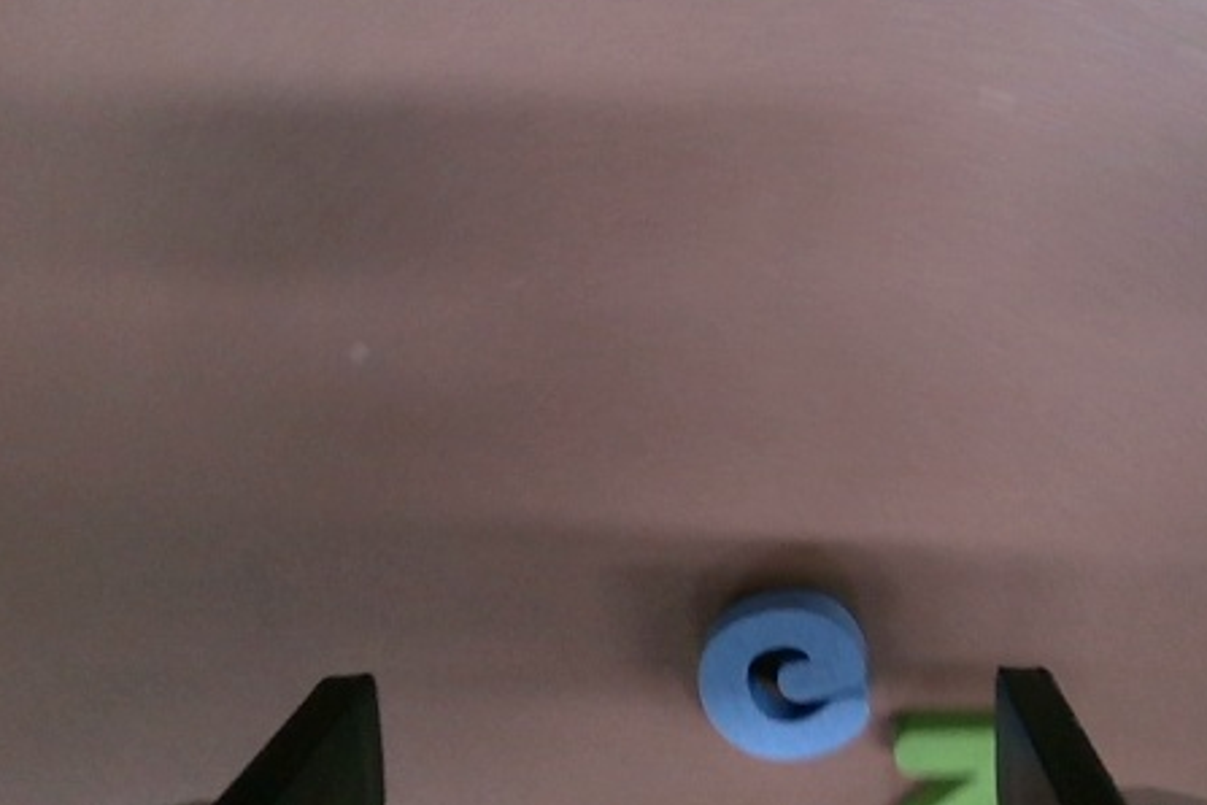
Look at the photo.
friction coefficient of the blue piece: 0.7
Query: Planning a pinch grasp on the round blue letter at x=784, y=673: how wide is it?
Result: 3.2 cm
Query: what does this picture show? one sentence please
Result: a close view of a brownish surface with a curled blue letter-like piece and part of a green piece near the dark gripper fingers.
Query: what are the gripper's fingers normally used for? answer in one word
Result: grasping
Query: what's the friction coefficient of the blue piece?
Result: the blue piece's friction coefficient is 0.7.
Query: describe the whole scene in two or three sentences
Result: the camera looks down at a mostly empty, dull brownish-pink surface with soft shadows across it. a blue rounded piece shaped like a letter sits toward the bottom right, with a green piece partly hidden behind the right gripper finger. the tips of two dark gripper fingers poke in from the bottom edge.
